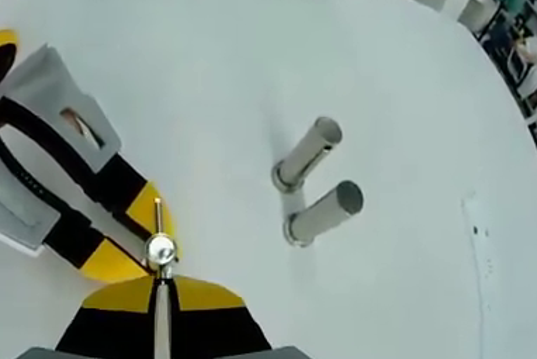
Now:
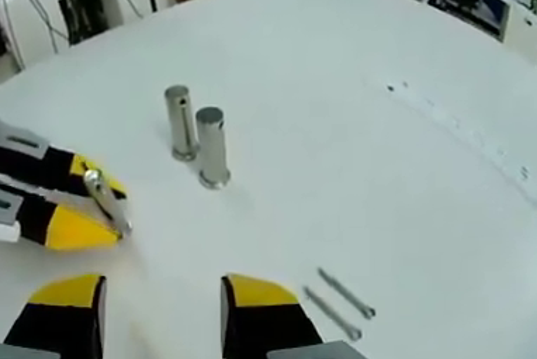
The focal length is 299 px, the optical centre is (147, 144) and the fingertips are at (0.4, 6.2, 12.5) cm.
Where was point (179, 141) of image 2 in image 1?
[290, 167]
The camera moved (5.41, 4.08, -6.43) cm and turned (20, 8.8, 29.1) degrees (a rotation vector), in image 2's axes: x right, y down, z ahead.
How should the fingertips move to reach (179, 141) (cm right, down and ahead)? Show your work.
Same point in image 1: (290, 167)
Lens distortion: too large to triangulate
Estimated depth ≈ 25.1 cm
Right of the camera = (x - centre x) × depth / focal length = (179 - 147) × 25.1 / 299 = 2.7 cm
Down from the camera = (y - centre y) × depth / focal length = (141 - 144) × 25.1 / 299 = -0.3 cm
Offset = (right, down, depth) - fingertips = (2.7, -0.3, 25.1) - (0.4, 6.2, 12.5) = (2.3, -6.5, 12.6) cm
Between the fingers? no
